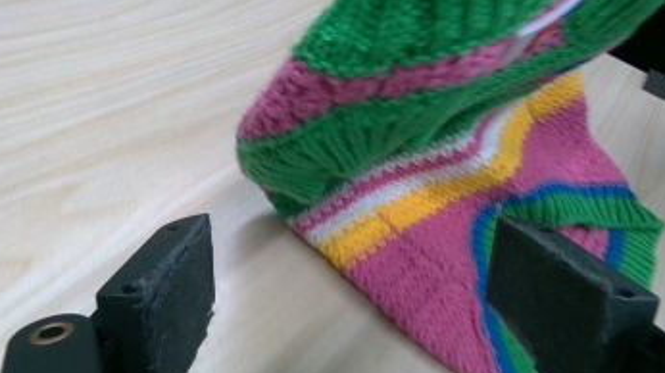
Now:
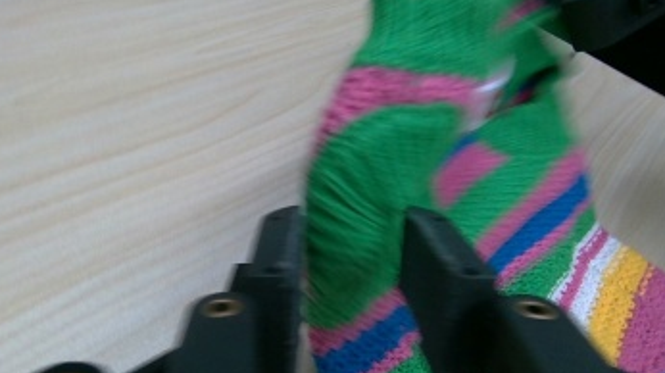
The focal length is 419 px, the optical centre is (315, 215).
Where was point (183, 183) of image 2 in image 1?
[84, 55]
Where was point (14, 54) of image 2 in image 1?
out of view
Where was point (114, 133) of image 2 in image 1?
[23, 22]
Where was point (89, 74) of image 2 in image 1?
out of view
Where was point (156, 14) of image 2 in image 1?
out of view
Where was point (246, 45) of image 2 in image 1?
out of view
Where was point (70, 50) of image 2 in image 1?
out of view
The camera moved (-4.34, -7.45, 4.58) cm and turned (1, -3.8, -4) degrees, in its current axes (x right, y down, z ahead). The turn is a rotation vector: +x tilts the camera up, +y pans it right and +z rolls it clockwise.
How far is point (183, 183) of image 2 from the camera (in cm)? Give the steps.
Match in image 1: (84, 55)
Lens distortion: small
Without the rotation = (84, 55) rotated by (-1, 3.8, 4) degrees = (131, 54)
Shift in y = 54 − 183 = -129 px
Pixels from centre = 54 − 215 = -161 px
Depth = (focal length × move down − pixels from centre × move ahead) ÷ shift = (419 × (-7.45) − (-161) × 4.58) ÷ (-129) = (-3121.55 − (-737.38)) ÷ (-129) = -2384.17 ÷ (-129) = 18.5 cm
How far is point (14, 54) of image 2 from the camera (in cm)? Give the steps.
Match in image 1: out of view, so can't triangulate
Depth ≈ 21.4 cm
